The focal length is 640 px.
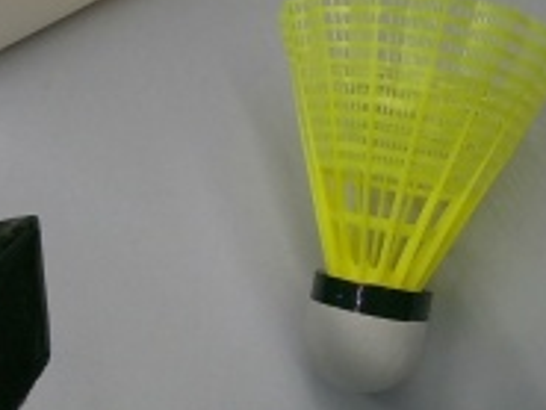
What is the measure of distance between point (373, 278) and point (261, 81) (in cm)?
7.8

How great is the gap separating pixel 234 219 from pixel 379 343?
0.056 metres

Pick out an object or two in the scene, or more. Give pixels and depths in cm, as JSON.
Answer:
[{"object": "yellow shuttlecock", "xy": [399, 181], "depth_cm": 13.3}]

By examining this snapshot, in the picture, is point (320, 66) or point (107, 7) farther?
point (107, 7)

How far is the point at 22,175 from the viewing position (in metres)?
0.194

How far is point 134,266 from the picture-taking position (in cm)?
17.6

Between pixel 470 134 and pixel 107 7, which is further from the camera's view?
pixel 107 7

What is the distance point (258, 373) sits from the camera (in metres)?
0.159

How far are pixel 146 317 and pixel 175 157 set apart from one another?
1.79 inches

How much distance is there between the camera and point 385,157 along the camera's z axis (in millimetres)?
133

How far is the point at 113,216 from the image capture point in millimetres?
183

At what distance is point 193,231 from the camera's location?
0.176m

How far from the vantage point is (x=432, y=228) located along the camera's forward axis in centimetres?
13.5

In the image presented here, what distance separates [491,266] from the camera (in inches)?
6.14

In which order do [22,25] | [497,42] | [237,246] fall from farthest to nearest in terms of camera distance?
[22,25], [237,246], [497,42]

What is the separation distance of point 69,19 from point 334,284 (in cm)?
13.3

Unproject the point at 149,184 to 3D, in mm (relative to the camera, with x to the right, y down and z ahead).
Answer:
(-35, -6, 184)

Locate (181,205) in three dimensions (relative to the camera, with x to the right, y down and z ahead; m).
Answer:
(-0.025, 0.000, 0.179)
